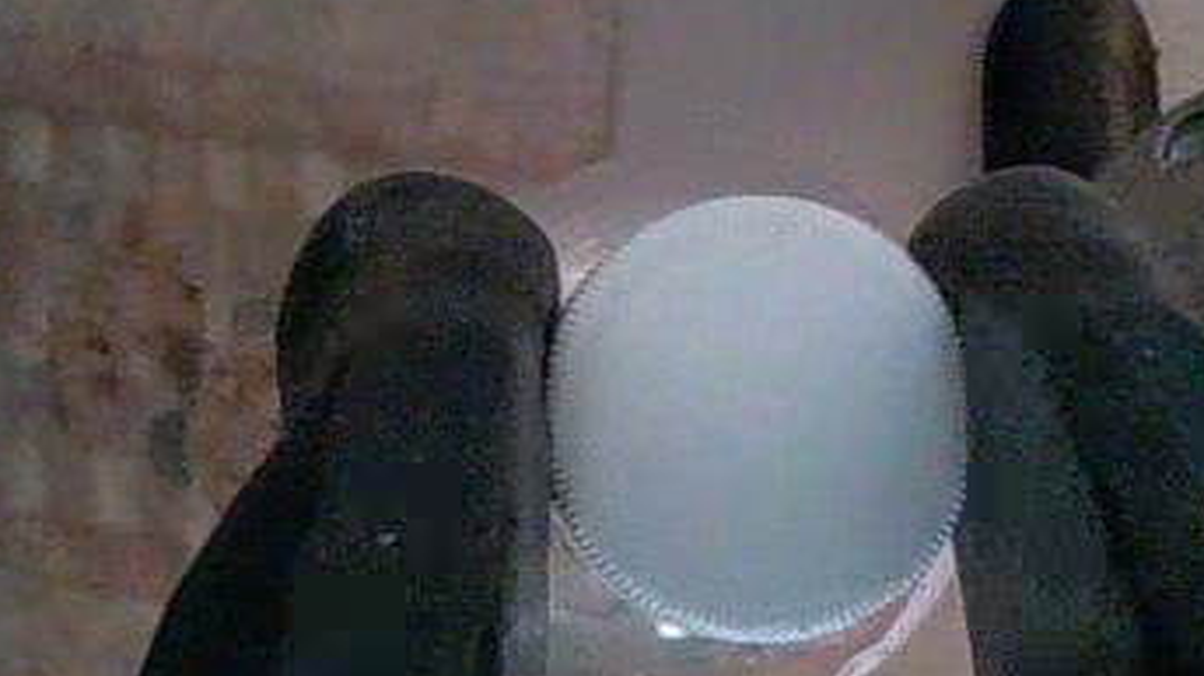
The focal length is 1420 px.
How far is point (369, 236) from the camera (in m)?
0.09
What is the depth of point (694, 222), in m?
0.10
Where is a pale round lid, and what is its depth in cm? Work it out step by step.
Position in the image: (757, 376)
Edge pixels: (757, 197), (757, 642)
Size in pixels = 642 - 197 = 445 px
Physical size ~ 2.8 cm
Depth = focal length * physical size / size in pixels = 1420 * 2.8 / 445 = 8.9 cm
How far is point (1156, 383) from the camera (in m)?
0.07
